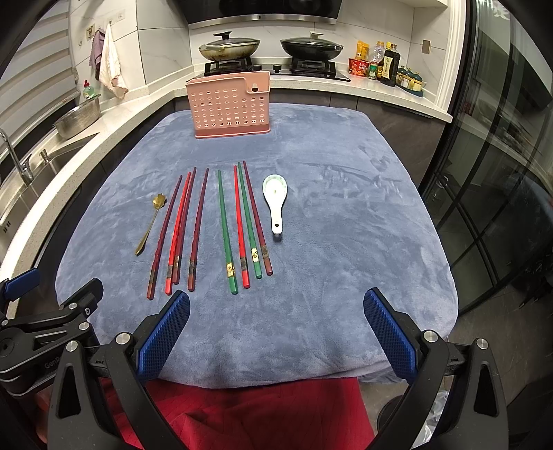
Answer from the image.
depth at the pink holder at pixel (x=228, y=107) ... 407 mm.
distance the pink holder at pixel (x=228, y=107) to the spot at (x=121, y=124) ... 379 mm.
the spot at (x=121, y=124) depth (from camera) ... 461 mm.
